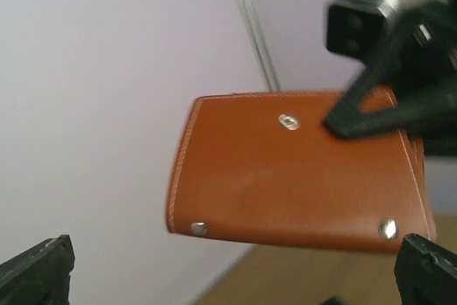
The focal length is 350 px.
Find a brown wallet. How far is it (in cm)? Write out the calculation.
Pixel: (262, 175)
Edges: (175, 159), (424, 176)
Size in pixels = √((424 − 175)² + (176 − 159)²) = 250 px
Actual size ≈ 10.9 cm
Depth = focal length × actual size / size in pixels = 350 × 10.9 / 250 = 15.3 cm
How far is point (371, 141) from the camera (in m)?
0.152
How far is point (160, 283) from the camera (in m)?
0.701
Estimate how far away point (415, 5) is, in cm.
17.7
